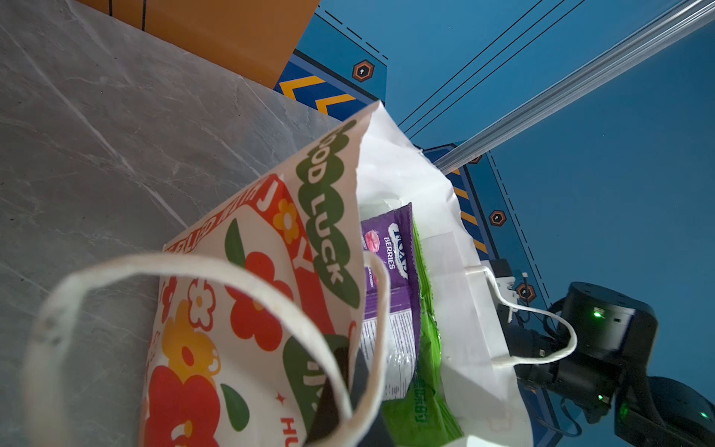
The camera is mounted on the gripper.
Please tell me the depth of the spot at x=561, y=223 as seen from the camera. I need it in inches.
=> ~24.3 inches
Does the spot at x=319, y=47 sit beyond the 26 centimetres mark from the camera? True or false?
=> true
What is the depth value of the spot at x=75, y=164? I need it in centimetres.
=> ~26.1 centimetres
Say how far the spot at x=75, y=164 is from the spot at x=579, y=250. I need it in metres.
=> ~0.898 metres
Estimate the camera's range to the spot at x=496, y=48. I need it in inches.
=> ~20.0 inches
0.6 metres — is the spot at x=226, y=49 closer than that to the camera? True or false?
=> true
